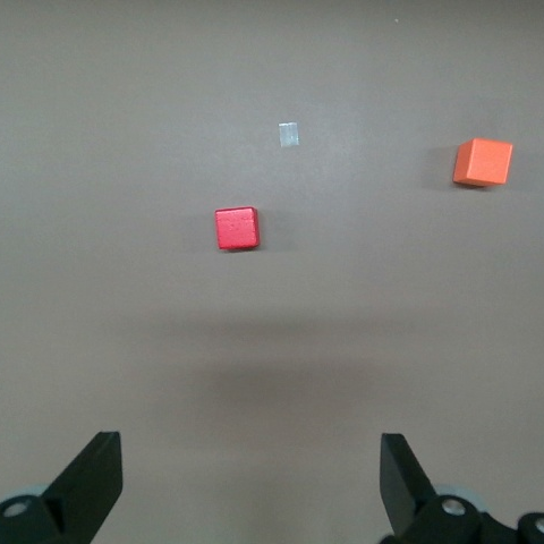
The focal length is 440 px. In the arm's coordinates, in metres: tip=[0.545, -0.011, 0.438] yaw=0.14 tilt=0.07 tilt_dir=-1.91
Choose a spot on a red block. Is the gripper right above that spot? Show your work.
Red block: pixel (237, 223)
Going straight down, the gripper lands at: (283, 272)
Gap right in the image ≈ -0.055 m
Gap up in the image ≈ 0.069 m
Image right, in the arm's axes = (cos(yaw), sin(yaw)) = (cos(0.14), sin(0.14)) = (0.990, 0.140)
Image up, in the arm's axes = (-sin(yaw), cos(yaw)) = (-0.140, 0.990)
Move = gap right × image right + gap up × image up = -0.055 × (0.990, 0.140) + 0.069 × (-0.140, 0.990) = (-0.064, 0.061) m
Target = tip + move = (0.545, -0.011) + (-0.064, 0.061) = (0.481, 0.050) m
Distance to move = √((-0.064)² + 0.061²) = 0.088 m
Lined up (within 0.02 m)? 0.088 ≥ 0.02, so no
